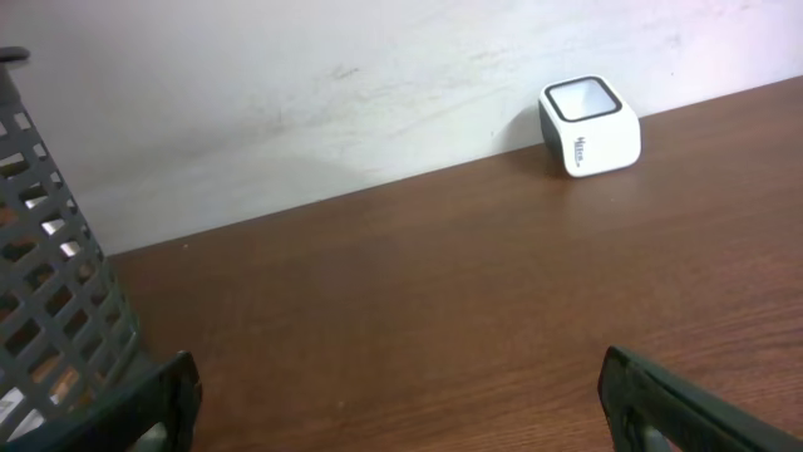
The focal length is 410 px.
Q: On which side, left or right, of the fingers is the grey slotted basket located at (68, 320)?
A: left
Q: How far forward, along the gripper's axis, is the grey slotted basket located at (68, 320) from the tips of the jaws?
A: 17.3 centimetres
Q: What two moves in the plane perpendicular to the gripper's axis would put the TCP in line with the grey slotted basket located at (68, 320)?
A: left 25.4 centimetres and down 12.7 centimetres
